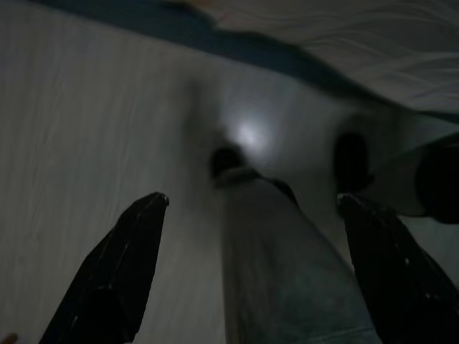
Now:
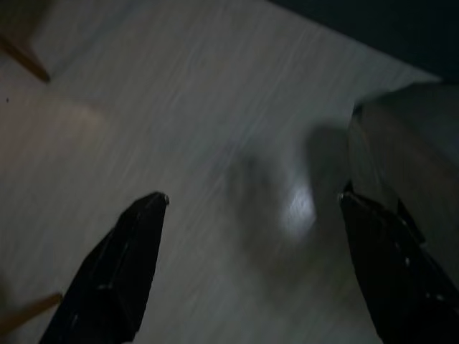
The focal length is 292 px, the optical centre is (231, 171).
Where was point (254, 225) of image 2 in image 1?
hidden
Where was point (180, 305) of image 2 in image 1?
hidden
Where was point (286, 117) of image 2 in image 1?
[152, 133]
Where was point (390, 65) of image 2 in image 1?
[227, 67]
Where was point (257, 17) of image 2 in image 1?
[95, 39]
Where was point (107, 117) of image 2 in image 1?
out of view
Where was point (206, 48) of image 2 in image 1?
[54, 80]
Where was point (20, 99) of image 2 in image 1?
out of view
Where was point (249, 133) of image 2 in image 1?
[125, 155]
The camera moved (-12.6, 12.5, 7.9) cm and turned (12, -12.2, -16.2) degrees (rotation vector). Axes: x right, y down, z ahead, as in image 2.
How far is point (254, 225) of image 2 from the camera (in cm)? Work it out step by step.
Match in image 1: hidden, so can't triangulate
Depth ≈ 54.0 cm
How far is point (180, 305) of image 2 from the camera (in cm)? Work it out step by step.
Match in image 1: hidden, so can't triangulate
Depth ≈ 56.0 cm
